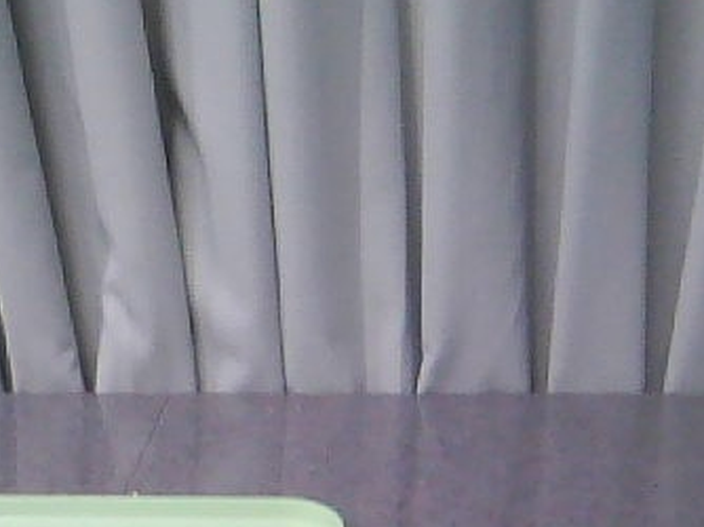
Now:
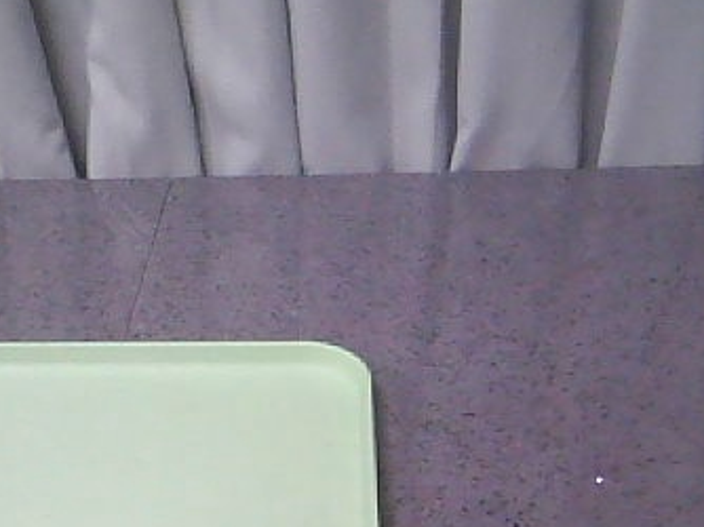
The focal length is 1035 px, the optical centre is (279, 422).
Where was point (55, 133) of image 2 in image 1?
[69, 353]
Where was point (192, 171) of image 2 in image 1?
[188, 388]
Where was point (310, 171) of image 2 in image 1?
[293, 390]
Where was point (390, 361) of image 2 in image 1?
[362, 522]
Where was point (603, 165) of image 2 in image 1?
[552, 391]
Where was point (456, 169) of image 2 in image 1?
[422, 391]
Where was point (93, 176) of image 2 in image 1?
[100, 390]
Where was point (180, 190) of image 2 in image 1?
[176, 402]
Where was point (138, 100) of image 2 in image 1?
[144, 325]
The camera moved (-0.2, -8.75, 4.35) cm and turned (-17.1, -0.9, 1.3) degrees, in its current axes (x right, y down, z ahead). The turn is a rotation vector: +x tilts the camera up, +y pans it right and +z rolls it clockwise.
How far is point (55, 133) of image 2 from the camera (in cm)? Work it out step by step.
Match in image 1: (69, 353)
Lens distortion: small
Corrected for the turn = (69, 353) rotated by (17.1, 0.9, -1.3) degrees = (67, 32)
Parallax in y = 32 − 133 = -101 px
Pixels from centre = 32 − 422 = -390 px
Depth = (focal length × move down − pixels from centre × move ahead) / parallax = (1035 × (-8.75) − (-390) × 4.35) / (-101) = (-9056.25 − (-1696.5)) / (-101) = -7359.75 / (-101) = 72.9 cm
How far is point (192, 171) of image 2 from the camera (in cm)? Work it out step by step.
Match in image 1: (188, 388)
Lens distortion: small
Corrected for the turn = (188, 388) rotated by (17.1, 0.9, -1.3) degrees = (195, 68)
Parallax in y = 68 − 171 = -103 px
Pixels from centre = 68 − 422 = -354 px
Depth = (focal length × move down − pixels from centre × move ahead) / parallax = (1035 × (-8.75) − (-354) × 4.35) / (-103) = (-9056.25 − (-1539.9)) / (-103) = -7516.35 / (-103) = 73.0 cm
